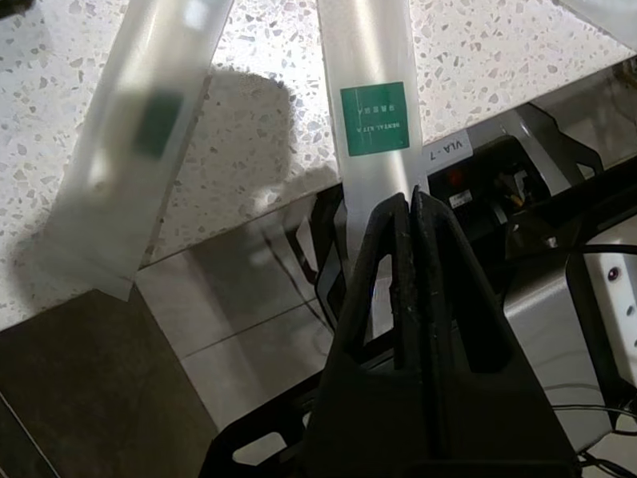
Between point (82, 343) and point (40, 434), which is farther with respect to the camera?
point (82, 343)

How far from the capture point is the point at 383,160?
222 mm

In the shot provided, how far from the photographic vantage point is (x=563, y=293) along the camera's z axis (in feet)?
1.11

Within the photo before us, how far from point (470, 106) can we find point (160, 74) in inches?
5.27

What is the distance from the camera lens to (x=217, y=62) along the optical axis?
0.712 feet

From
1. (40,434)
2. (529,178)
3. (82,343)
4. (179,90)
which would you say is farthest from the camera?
(529,178)

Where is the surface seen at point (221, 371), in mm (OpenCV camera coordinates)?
(-224, 310, 1246)

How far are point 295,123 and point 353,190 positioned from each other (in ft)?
0.12

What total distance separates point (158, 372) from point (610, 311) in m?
0.90

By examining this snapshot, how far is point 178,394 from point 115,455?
0.36 meters

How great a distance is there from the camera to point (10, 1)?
0.20 m

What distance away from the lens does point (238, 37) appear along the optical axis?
21.6 cm

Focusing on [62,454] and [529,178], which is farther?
[529,178]

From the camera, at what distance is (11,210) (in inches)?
8.68

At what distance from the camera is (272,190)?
9.18 inches

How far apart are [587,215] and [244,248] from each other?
2.865 ft

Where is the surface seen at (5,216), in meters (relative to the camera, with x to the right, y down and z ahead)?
(-0.125, -0.009, 0.221)

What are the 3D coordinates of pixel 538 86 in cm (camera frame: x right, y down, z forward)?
(10.4, -7.2, 23.7)

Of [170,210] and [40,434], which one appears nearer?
[170,210]

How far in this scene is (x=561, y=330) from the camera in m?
0.34

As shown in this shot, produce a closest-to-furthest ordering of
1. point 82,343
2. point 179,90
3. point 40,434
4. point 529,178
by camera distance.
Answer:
point 179,90, point 40,434, point 82,343, point 529,178

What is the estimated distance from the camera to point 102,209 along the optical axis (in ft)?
0.71

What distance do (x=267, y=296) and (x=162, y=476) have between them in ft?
1.50
